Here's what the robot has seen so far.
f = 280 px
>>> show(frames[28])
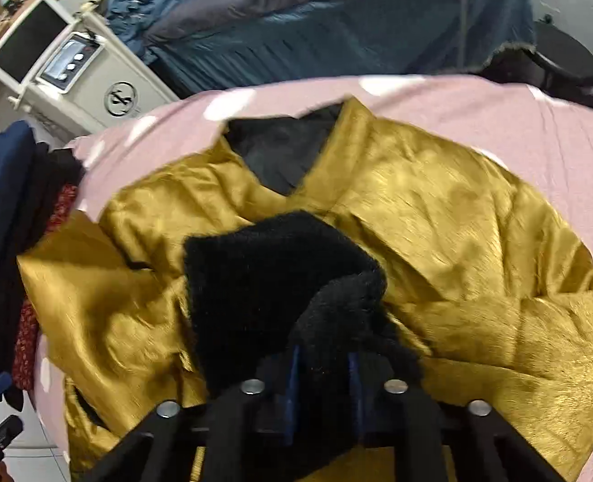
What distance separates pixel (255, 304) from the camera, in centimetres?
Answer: 12.5
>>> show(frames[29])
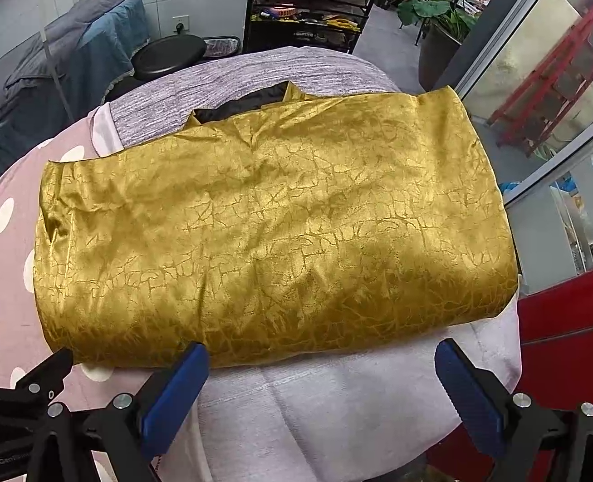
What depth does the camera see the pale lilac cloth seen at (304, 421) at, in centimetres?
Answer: 22.1
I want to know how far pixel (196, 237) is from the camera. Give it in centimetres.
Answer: 20.8
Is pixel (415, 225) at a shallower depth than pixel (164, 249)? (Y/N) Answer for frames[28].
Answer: Y
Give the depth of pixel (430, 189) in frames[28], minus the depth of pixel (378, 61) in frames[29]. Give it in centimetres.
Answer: -176.6
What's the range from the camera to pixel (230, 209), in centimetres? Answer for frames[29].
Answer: 21.4
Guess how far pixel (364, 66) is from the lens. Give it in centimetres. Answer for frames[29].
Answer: 40.4
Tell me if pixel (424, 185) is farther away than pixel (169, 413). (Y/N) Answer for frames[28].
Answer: Y
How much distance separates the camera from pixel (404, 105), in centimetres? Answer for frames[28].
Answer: 22.0
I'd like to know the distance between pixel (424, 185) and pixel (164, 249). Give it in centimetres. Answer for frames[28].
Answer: 21.2
